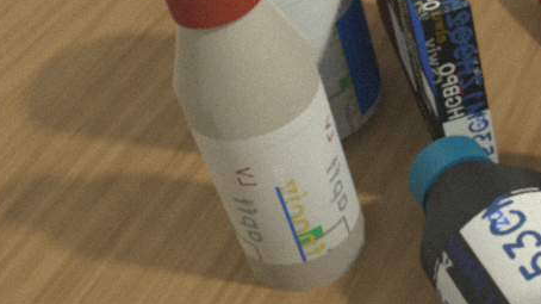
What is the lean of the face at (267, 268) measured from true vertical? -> 1 degree.
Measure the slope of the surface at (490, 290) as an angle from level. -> 40 degrees.
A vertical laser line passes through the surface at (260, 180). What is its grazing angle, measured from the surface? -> 0 degrees.
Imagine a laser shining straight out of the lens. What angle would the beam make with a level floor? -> 39 degrees.
